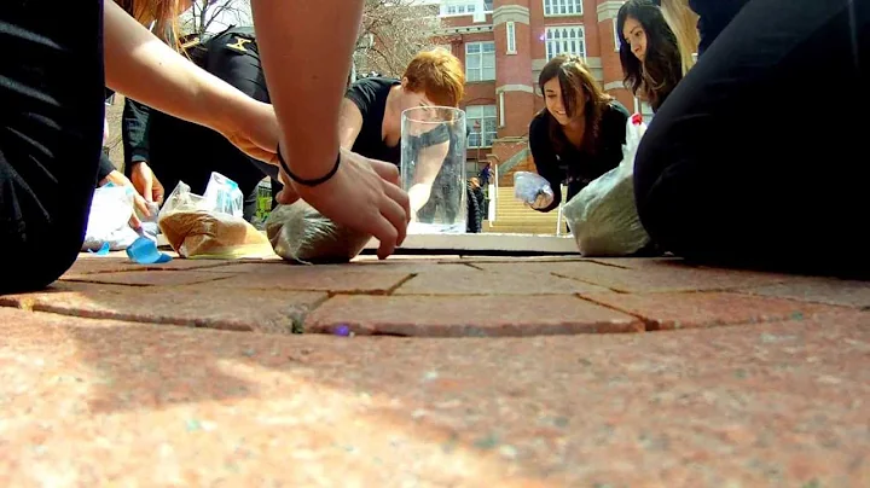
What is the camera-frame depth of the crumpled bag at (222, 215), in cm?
188.8
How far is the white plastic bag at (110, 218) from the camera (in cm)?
239.6
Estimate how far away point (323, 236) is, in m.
1.570
